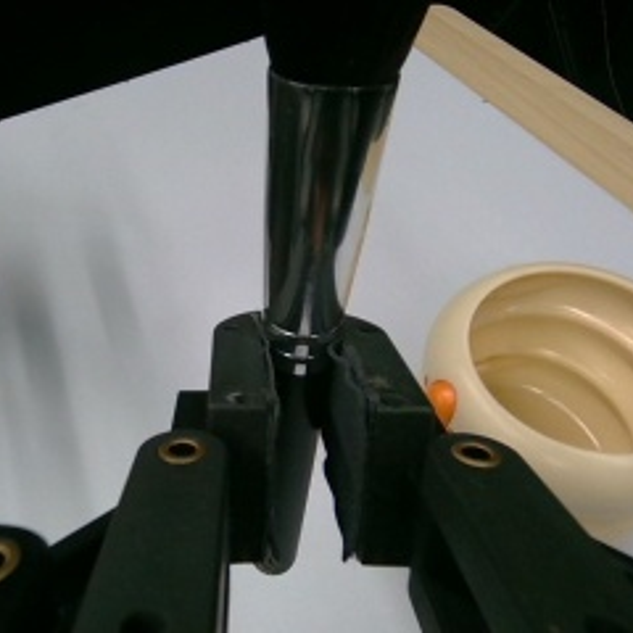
Between the silver ferrule @ [328, 120] and the cream holder @ [576, 373], what's closest to the camera?
A. the cream holder
B. the silver ferrule
B
the silver ferrule @ [328, 120] how wide
0.5 inches.
How long would a straight line from the cream holder @ [576, 373] to the silver ferrule @ [328, 120] be?
A. 9.7 inches
B. 5.2 inches
A
